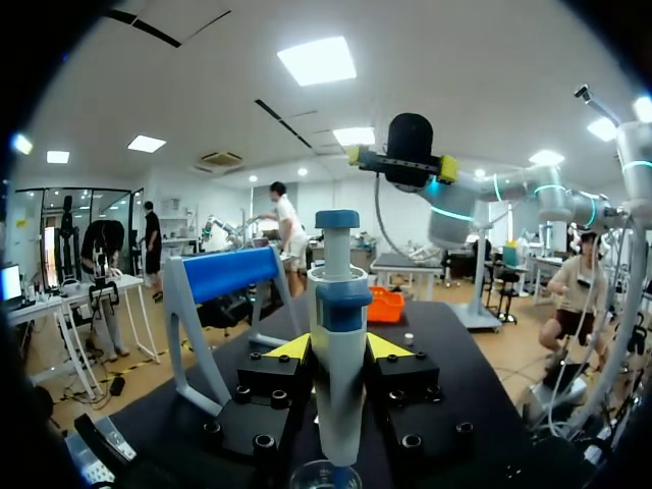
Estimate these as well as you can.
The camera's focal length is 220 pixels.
Need depth of the surface at 505,234 from the camera.
Answer:
About 471 centimeters
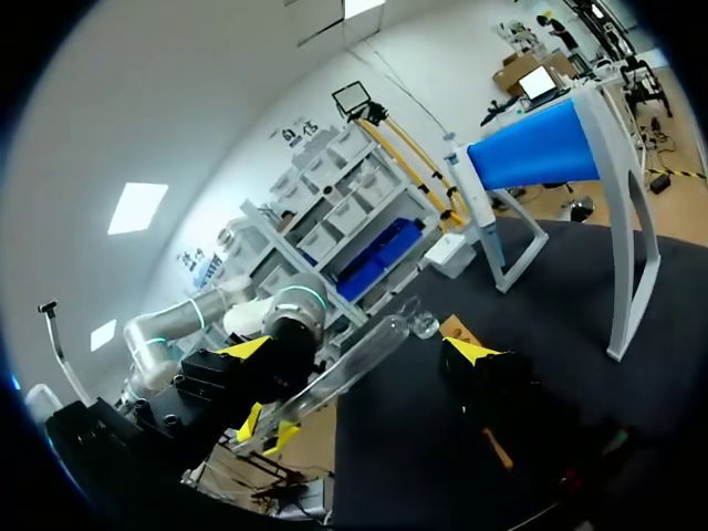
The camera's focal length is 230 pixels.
Need depth of the surface at 208,331 from the camera.
Answer:
About 215 centimeters
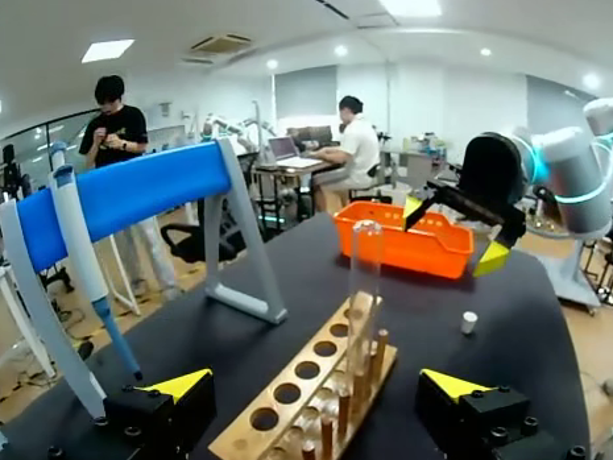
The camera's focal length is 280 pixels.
Need depth of the surface at 343,56 from the camera.
Answer:
About 442 centimeters
